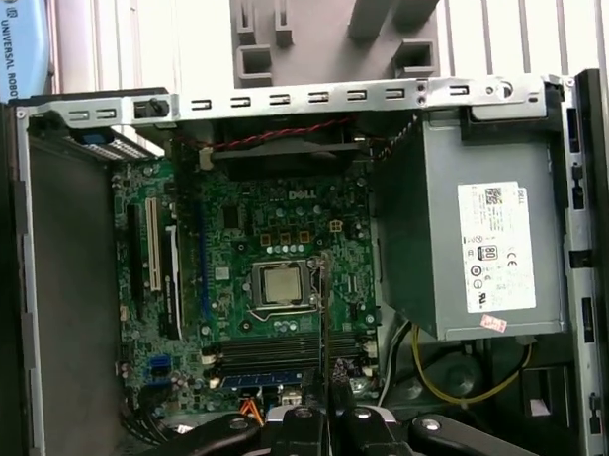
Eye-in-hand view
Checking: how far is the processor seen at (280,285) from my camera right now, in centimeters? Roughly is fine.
37 centimeters.
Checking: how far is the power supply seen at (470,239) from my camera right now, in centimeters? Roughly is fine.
24 centimeters.
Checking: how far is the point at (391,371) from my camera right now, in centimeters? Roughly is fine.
37 centimeters.
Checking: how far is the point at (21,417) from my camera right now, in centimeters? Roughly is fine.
21 centimeters.
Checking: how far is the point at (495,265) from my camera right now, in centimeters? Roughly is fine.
24 centimeters.
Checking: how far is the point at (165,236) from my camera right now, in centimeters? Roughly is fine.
31 centimeters.
